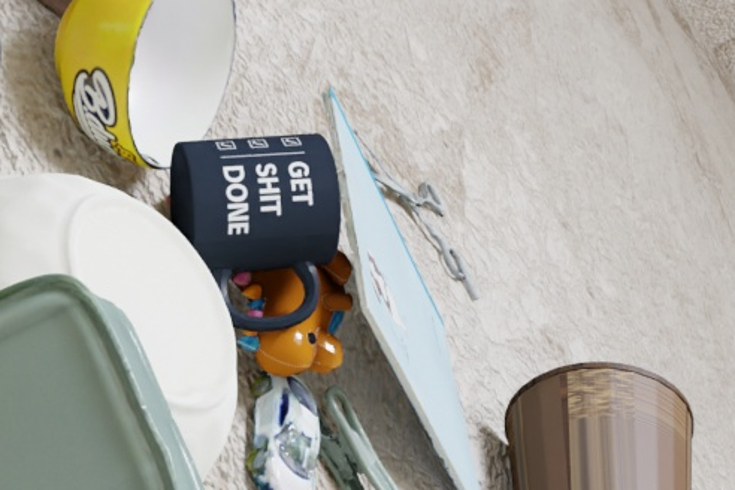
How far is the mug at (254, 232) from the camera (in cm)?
72.3
